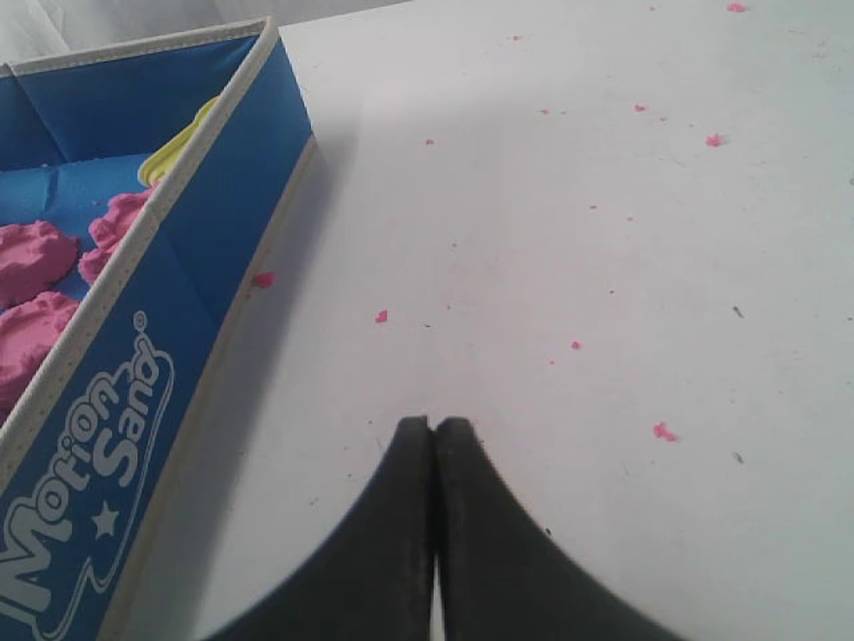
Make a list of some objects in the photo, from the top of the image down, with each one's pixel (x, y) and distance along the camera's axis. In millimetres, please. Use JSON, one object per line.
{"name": "yellow plastic mold", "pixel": [156, 167], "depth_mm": 447}
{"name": "blue cardboard box", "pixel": [90, 453], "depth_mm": 238}

